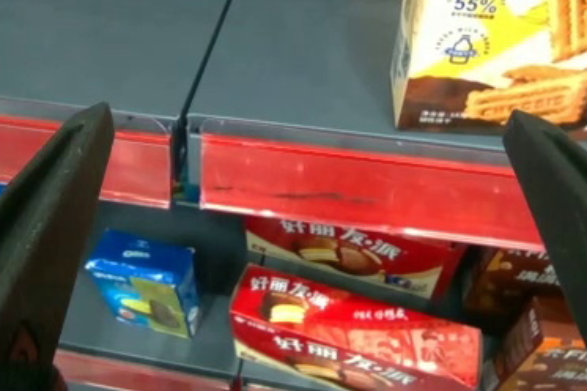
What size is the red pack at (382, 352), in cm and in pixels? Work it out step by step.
Physical span ≈ 24.1 cm
Endpoints: (231, 309), (477, 379)
Span in the image = √((477 − 231)² + (379 − 309)²) = 256 px
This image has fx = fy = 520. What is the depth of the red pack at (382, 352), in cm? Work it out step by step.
Distance from the camera = focal length × physical span / span in the image = 520 × 24.1 / 256 = 49.0 cm
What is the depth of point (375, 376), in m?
0.515
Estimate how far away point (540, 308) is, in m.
0.459
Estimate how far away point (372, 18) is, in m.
0.319
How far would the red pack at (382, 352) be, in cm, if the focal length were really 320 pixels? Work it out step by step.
Distance from the camera = focal length × physical span / span in the image = 320 × 24.1 / 256 = 30.1 cm
